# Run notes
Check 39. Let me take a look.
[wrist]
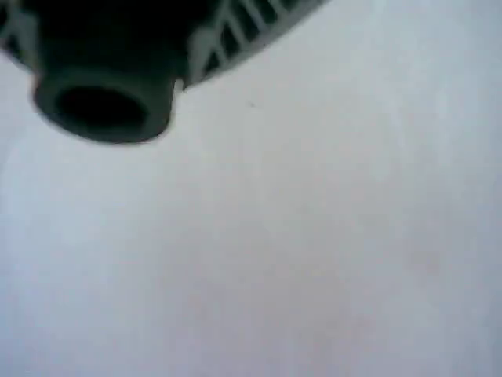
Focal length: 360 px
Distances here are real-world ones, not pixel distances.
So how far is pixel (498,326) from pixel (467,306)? Just about 2.1 centimetres.
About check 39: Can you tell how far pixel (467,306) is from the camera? Close to 21.0 centimetres.
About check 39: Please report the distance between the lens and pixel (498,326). Its depth is about 20.7 centimetres.
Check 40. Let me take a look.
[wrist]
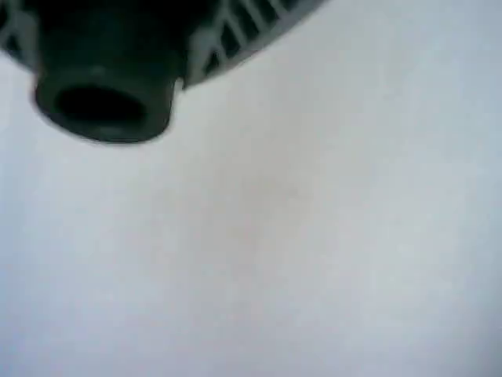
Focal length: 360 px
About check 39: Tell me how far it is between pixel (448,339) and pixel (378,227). The distance is about 7.8 centimetres.
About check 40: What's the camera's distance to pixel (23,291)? The depth is 31.2 centimetres.
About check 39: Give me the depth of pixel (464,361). Maybe 21.4 centimetres.
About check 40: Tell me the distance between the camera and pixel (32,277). That's 31.5 centimetres.
